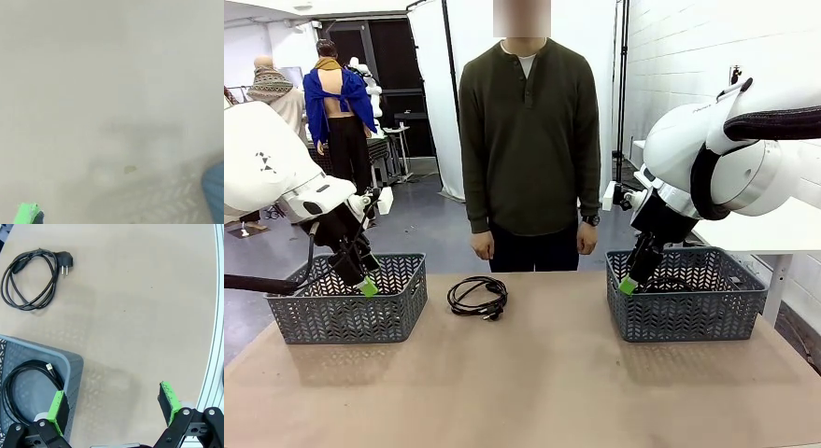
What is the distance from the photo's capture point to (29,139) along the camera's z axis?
0.35 meters

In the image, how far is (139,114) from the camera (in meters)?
0.35

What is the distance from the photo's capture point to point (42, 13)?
0.36m

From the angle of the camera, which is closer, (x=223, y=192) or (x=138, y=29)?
(x=223, y=192)

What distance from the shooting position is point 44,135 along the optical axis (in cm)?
34.9

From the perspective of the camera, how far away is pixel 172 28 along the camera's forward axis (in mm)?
355

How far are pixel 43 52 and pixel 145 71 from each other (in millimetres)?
111

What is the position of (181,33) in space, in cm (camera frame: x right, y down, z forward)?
(7.4, -8.6, 35.4)

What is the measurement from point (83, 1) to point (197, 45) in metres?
0.14

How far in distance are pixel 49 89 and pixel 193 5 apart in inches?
7.20

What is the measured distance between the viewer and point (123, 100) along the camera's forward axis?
350 mm

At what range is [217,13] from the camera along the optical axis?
1.166 ft

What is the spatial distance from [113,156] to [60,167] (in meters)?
0.06

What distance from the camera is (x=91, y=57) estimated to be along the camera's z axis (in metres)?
0.35

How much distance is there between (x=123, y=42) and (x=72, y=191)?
165 millimetres

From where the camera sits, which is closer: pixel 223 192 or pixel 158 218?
pixel 223 192

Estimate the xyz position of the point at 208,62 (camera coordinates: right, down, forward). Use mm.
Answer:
(103, -55, 351)

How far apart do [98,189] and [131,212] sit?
4.2 cm

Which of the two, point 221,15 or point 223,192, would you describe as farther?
point 221,15

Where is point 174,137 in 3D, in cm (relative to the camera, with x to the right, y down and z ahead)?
(6.5, 2.7, 34.5)

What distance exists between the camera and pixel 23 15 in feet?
1.18
